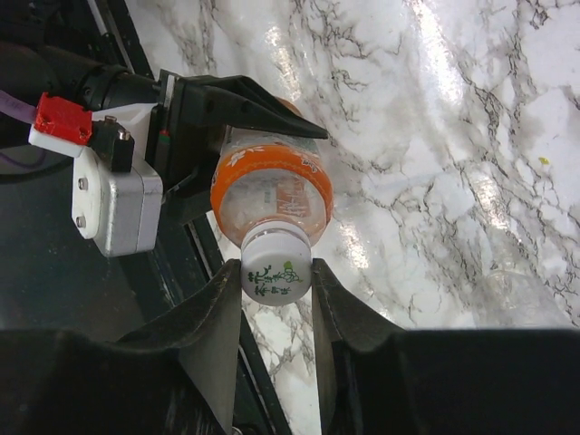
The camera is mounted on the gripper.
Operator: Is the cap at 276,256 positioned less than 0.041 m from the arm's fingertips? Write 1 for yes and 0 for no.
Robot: 1
